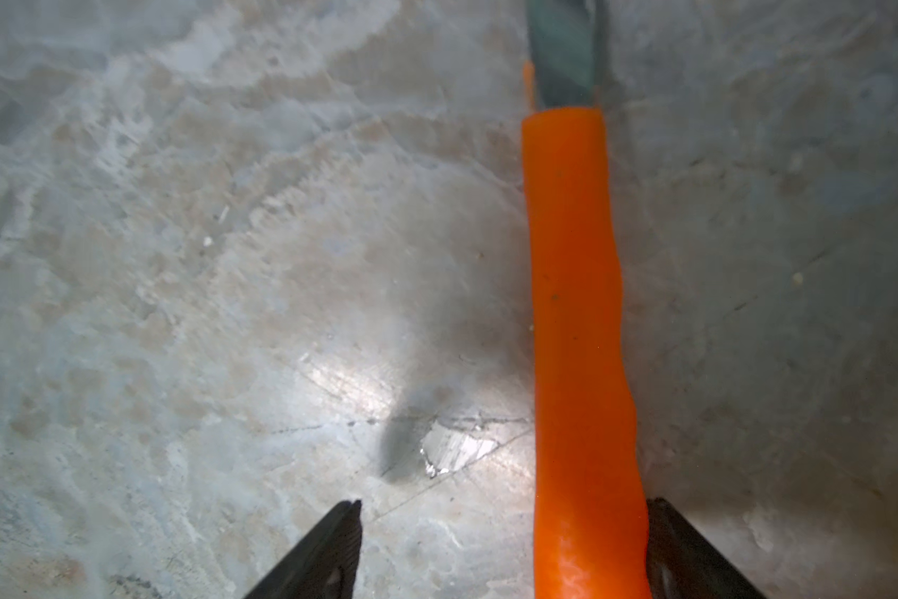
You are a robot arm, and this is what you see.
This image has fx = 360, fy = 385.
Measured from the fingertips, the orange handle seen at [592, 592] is 2.7 centimetres away.
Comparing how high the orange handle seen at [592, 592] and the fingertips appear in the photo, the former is lower.
